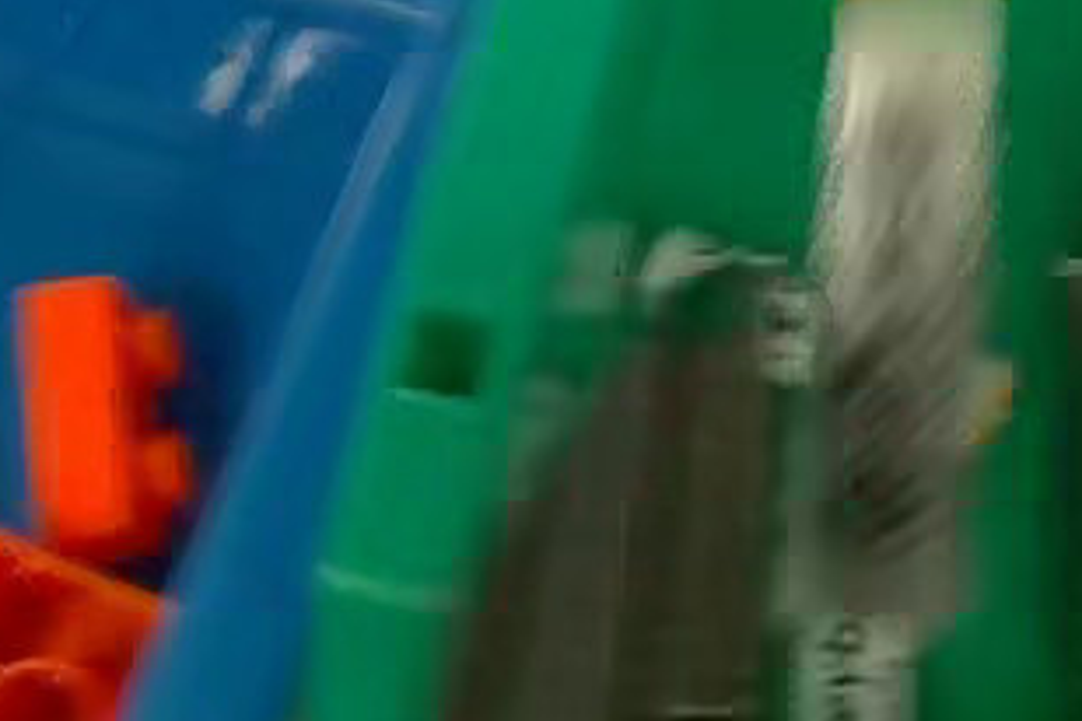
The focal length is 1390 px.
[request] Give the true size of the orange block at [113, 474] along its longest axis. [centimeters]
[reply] approximately 3.6 cm
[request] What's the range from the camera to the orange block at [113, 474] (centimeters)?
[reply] approximately 16.3 cm
